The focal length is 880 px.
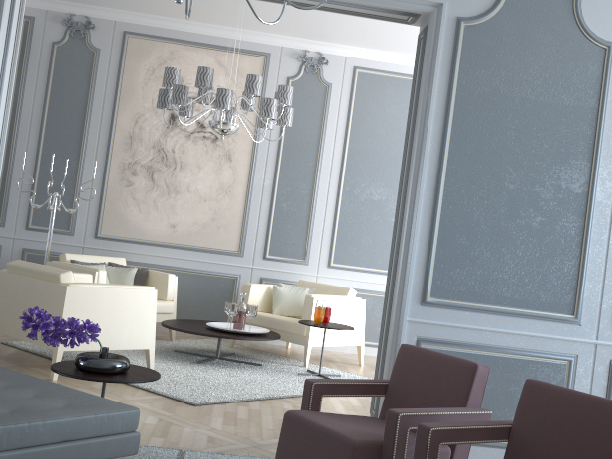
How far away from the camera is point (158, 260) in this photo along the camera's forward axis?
7842mm

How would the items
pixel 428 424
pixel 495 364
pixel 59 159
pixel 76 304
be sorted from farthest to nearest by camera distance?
1. pixel 59 159
2. pixel 76 304
3. pixel 495 364
4. pixel 428 424

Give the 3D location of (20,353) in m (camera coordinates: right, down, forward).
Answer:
(-1.86, 0.81, 5.91)

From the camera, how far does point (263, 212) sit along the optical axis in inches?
311

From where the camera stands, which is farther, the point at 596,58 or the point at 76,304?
the point at 76,304

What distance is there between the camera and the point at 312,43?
7885 millimetres

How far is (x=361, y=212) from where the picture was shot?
313 inches

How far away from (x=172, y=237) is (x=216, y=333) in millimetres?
1800

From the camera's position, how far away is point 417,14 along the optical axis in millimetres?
4384

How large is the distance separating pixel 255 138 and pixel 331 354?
2.03 meters

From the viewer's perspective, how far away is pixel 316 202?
793 centimetres

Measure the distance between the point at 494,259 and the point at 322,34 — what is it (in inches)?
149

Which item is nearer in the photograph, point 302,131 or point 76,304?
point 76,304

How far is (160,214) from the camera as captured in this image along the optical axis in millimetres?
7840

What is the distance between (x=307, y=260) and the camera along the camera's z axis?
792 cm

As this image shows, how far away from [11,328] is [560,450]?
12.4ft

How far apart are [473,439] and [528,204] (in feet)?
5.86

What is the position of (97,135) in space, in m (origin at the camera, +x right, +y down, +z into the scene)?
(-1.82, -0.83, 7.80)

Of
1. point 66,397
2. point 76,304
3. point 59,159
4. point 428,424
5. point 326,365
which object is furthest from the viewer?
point 59,159

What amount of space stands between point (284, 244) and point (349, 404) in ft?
8.75

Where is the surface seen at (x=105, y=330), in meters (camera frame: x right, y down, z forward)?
(-1.20, 0.61, 5.40)

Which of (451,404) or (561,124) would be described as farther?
(561,124)

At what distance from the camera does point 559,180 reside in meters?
4.35
